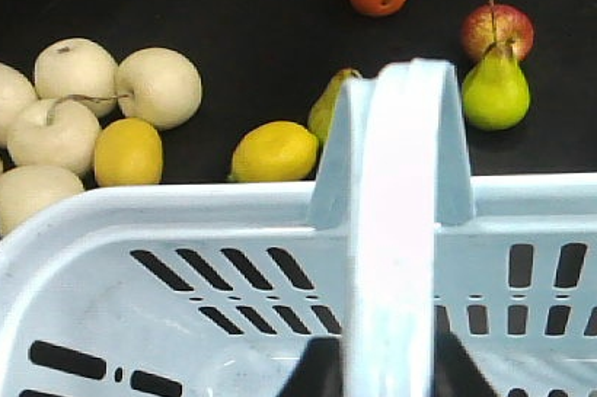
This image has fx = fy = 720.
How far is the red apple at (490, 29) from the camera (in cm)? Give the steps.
Real size ≈ 7.5 cm
Opposite edges: (462, 29), (533, 29)
Size in the image = 533 − 462 = 71 px
Depth = focal length × real size / size in the image = 720 × 7.5 / 71 = 76.1 cm
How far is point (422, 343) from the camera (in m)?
0.10
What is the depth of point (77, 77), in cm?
69.9
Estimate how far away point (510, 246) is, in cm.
24.2
